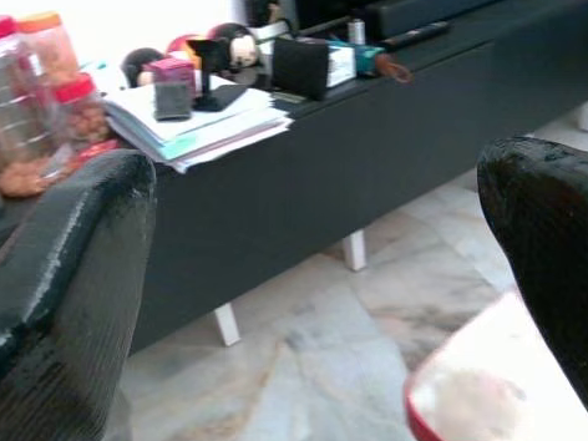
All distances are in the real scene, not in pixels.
Pixel (299,227) lies at a distance from pixel (259,375) of about 364 mm.
In camera coordinates, pixel (350,142) has a depth of 990 mm.
The z-distance from the camera to pixel (325,406) is 1045 mm.
The distance from pixel (334,373) to pixel (325,406) is 87 mm.
Looking at pixel (422,410) and pixel (299,227), what sits nearer the lens is pixel (422,410).
